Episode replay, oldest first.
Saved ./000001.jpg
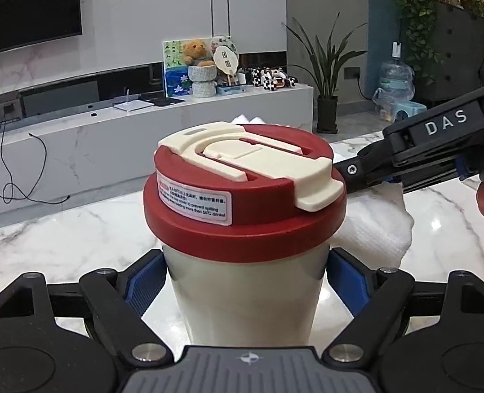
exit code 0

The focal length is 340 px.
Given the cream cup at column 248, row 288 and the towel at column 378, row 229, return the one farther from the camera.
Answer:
The towel
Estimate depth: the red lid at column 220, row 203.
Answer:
0.10 m
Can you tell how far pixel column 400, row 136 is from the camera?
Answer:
0.14 m
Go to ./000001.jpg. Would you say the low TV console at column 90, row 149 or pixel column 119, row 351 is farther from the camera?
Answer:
The low TV console at column 90, row 149
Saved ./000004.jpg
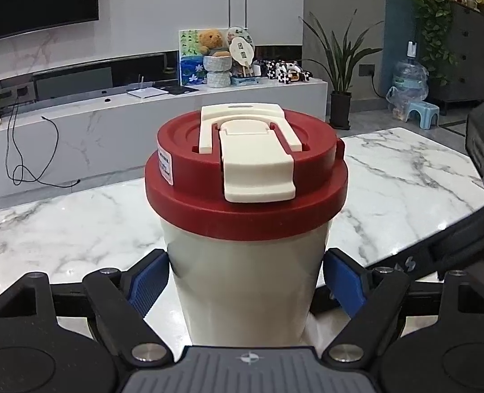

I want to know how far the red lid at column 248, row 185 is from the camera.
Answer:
0.10 m
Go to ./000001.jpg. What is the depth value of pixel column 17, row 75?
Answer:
1.20 m
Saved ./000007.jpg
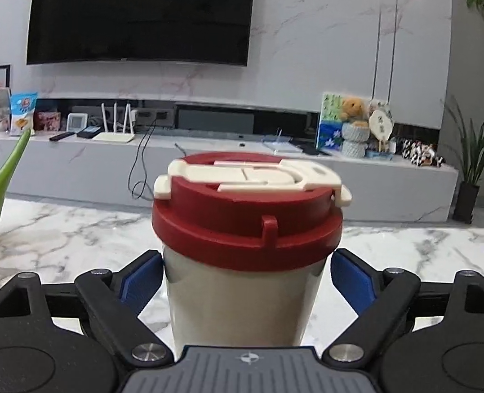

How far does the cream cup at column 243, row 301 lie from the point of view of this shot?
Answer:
0.11 m
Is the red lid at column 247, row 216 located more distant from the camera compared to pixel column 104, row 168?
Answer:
No
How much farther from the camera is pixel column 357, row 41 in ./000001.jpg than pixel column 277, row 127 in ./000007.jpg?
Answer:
0.36 m
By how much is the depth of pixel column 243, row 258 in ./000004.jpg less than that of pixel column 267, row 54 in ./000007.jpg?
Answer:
1.42 m
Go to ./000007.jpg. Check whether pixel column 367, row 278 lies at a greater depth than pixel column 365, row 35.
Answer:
No
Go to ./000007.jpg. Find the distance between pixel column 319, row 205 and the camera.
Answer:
0.11 m
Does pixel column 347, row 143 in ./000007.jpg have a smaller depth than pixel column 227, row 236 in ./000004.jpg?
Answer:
No
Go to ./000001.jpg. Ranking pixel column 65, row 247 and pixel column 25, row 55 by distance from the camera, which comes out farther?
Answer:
Pixel column 25, row 55
